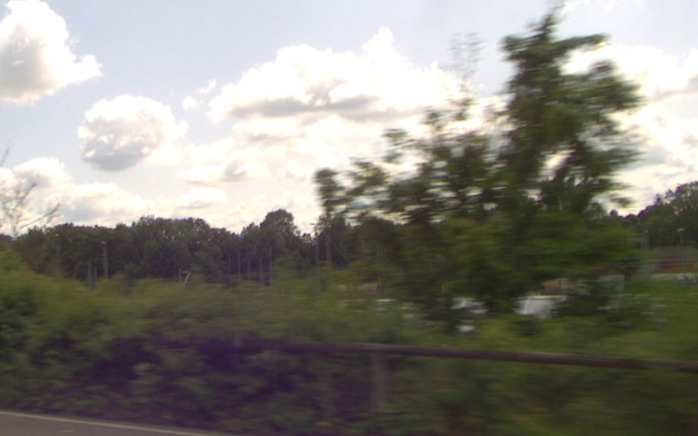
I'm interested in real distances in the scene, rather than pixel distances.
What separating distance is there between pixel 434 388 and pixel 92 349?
338cm

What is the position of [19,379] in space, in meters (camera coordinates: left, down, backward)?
(3.42, 1.62, -7.77)

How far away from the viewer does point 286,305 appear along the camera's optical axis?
758cm

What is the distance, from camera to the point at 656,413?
19.8ft

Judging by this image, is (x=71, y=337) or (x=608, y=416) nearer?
(x=608, y=416)

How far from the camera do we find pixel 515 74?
9.52 meters

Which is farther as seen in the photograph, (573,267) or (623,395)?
(573,267)

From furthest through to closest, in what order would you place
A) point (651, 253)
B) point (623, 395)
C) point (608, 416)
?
point (651, 253)
point (623, 395)
point (608, 416)

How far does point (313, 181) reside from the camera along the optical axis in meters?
9.20

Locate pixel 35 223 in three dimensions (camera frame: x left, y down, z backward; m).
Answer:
(6.92, 0.09, -16.75)

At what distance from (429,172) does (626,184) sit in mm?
1995

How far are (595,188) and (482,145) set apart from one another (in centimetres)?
130

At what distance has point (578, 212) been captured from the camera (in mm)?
9138

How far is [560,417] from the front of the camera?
638 cm

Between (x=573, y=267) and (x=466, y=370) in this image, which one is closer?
(x=466, y=370)

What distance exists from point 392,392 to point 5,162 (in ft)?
42.1

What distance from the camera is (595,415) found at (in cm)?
609

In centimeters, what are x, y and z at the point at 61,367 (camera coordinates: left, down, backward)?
(295, 147, -774)

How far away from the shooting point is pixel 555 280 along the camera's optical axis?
8.35 metres

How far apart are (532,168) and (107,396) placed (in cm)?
507

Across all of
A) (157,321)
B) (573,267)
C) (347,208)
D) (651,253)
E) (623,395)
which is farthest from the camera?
(347,208)

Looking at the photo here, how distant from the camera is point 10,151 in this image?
16.5m

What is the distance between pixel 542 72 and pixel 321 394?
469 centimetres
